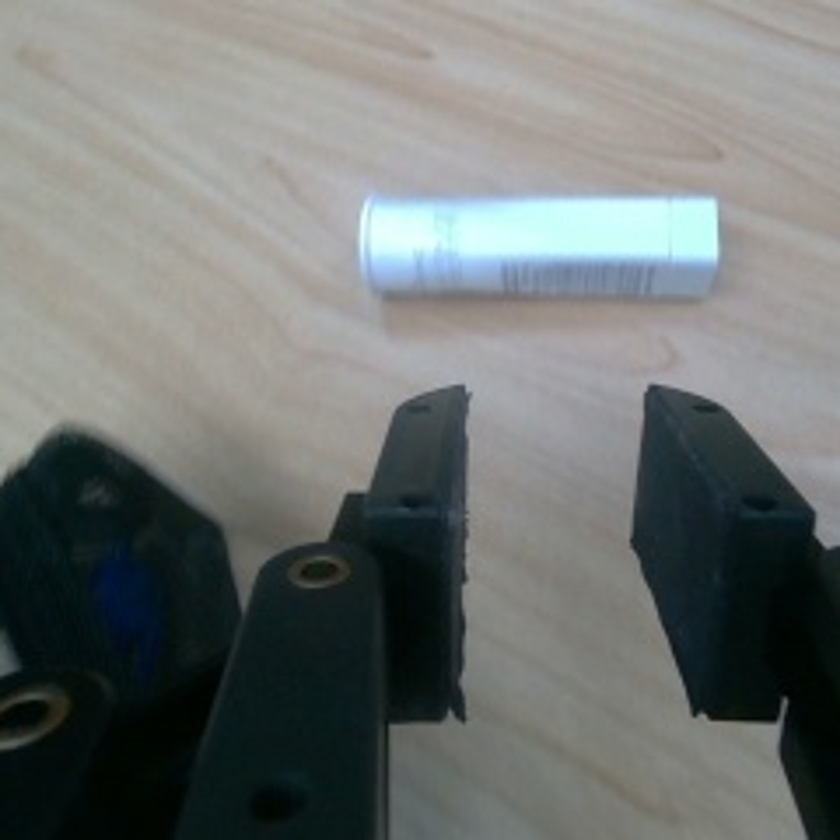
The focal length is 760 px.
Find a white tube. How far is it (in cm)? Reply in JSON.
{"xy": [540, 246], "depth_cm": 18.8}
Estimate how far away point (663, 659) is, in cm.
16.8
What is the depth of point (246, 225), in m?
0.228
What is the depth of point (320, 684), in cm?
5.8
